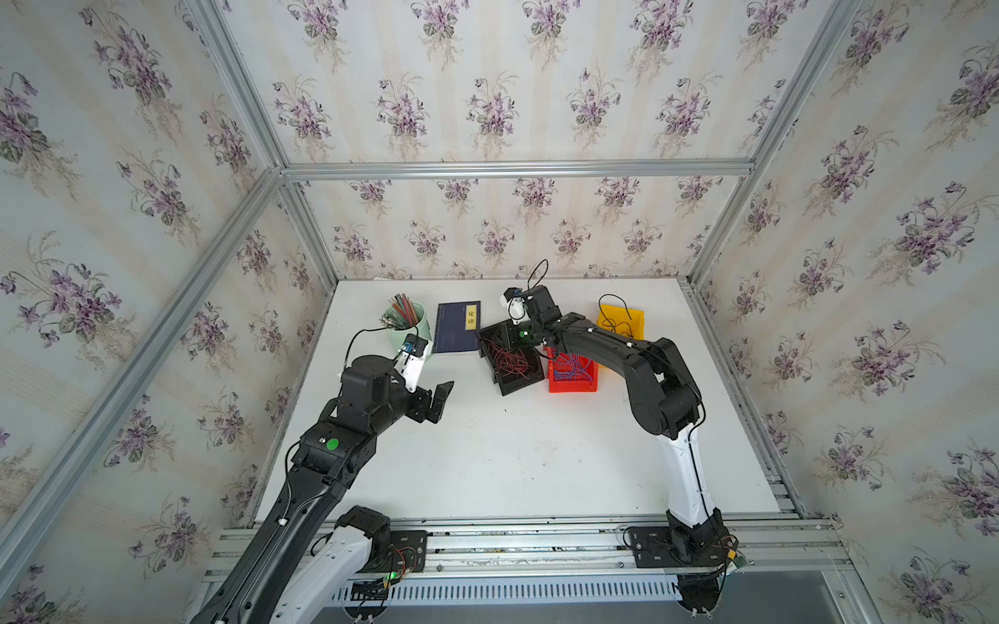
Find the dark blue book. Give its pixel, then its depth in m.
(458, 325), 1.095 m
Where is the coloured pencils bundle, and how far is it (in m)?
(401, 313), 0.977 m
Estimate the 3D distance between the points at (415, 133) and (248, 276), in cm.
51.6
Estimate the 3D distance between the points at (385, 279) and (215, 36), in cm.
69.2
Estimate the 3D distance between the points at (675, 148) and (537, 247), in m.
0.451
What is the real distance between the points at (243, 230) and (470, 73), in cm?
58.9
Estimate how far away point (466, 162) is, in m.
0.981
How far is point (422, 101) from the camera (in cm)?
87.2
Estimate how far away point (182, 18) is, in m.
0.685
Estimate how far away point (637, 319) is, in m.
1.043
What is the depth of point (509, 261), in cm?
122.7
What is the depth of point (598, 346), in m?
0.663
